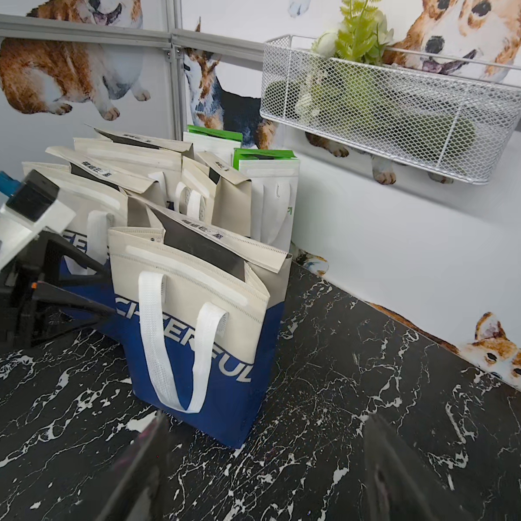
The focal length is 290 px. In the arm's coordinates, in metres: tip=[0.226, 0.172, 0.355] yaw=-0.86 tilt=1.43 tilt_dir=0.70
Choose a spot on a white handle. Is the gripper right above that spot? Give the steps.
White handle: pixel (156, 342)
Going straight down, the gripper lands: below the image
Gap right in the image ≈ -0.106 m
Gap up in the image ≈ 0.157 m
Image right, in the arm's axes = (cos(yaw), sin(yaw)) = (cos(-0.86), sin(-0.86)) = (0.652, -0.758)
Image up, in the arm's axes = (-sin(yaw), cos(yaw)) = (0.758, 0.652)
Move = gap right · image right + gap up · image up = -0.106 · (0.652, -0.758) + 0.157 · (0.758, 0.652) = (0.050, 0.183) m
Goal = tip + move = (0.226, 0.172) + (0.050, 0.183) = (0.276, 0.355) m
Distance to move = √(0.050² + 0.183²) = 0.190 m
Lined up (within 0.02 m)? 0.190 ≥ 0.02, so no
